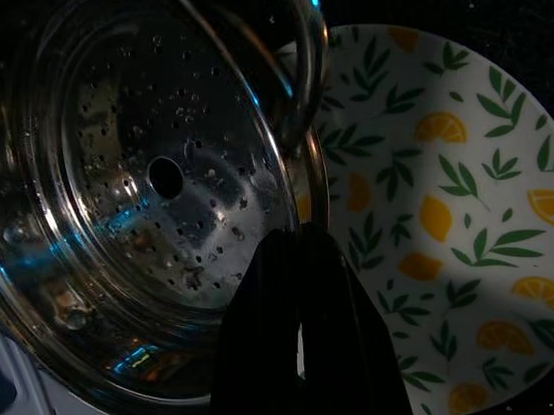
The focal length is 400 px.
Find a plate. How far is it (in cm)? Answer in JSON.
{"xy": [457, 225], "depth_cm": 16.2}
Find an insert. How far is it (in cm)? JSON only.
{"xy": [131, 184], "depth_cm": 20.0}
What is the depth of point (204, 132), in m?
0.16
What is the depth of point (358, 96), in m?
0.17
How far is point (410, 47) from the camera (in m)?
0.15
